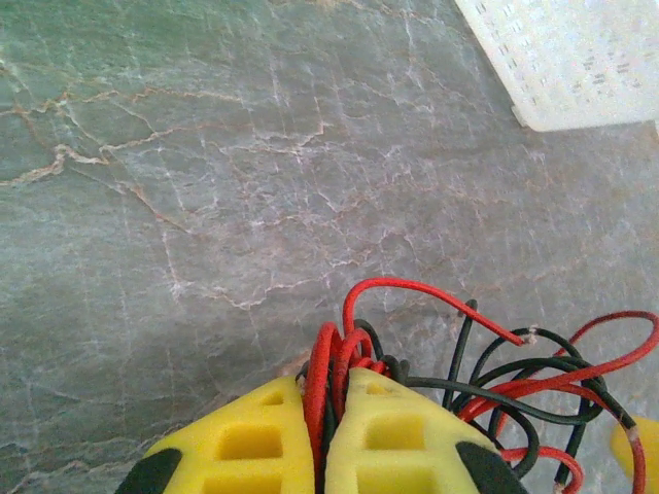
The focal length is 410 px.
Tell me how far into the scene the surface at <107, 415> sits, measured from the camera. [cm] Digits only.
11.8
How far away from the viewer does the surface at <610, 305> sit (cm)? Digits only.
35.0
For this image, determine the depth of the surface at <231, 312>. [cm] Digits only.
14.6
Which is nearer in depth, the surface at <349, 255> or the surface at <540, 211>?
surface at <349, 255>
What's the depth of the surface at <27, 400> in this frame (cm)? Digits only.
10.7
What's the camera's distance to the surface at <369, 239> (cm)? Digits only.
19.2
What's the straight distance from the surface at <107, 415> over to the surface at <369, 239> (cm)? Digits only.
12.5
